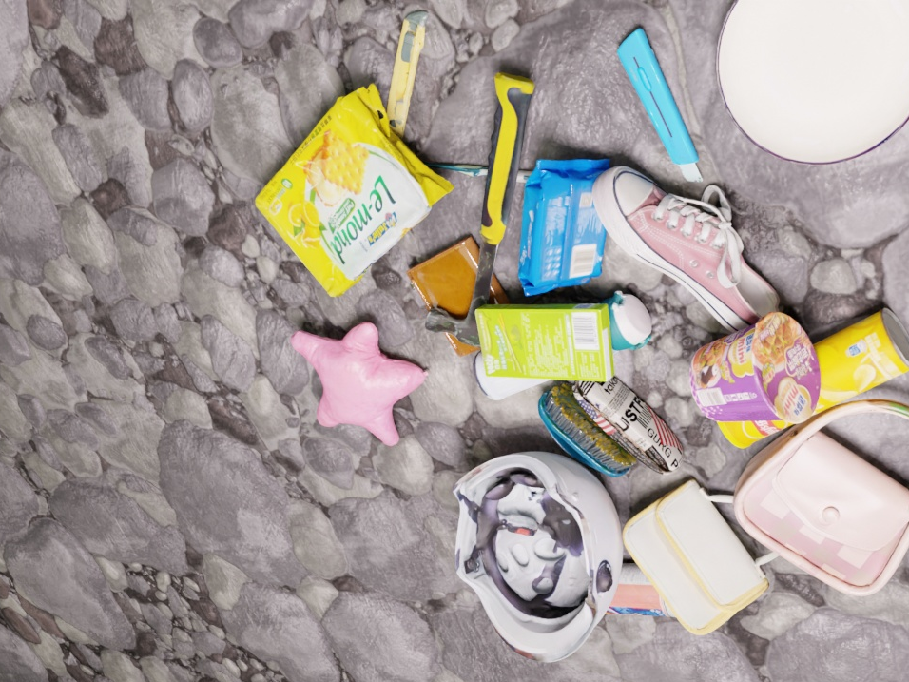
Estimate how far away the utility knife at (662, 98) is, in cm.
89.1
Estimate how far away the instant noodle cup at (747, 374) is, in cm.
89.4
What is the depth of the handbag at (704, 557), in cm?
106.4
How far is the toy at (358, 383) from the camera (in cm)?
117.4
